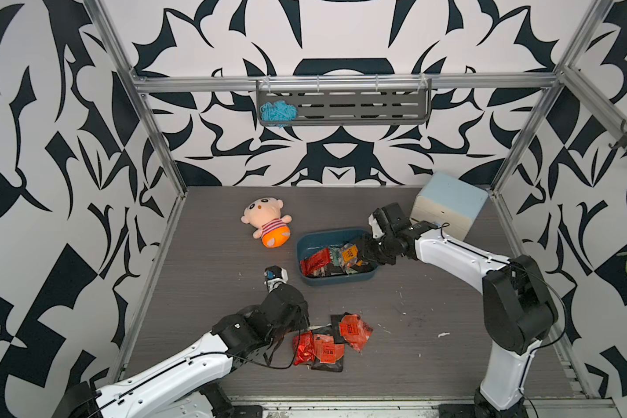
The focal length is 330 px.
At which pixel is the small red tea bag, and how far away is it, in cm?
(314, 265), 98.4 cm
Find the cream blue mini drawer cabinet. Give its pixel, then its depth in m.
(457, 203), 1.007 m
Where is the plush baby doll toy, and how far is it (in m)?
(264, 213), 1.047 m
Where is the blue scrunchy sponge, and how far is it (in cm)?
(278, 111), 92.0 cm
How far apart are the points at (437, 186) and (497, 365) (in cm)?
55.4
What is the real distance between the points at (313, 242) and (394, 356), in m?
0.392
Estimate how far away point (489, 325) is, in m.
0.538
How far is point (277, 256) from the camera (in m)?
1.026
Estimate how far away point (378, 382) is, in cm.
81.0
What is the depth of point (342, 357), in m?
0.840
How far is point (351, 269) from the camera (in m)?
0.962
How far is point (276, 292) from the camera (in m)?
0.602
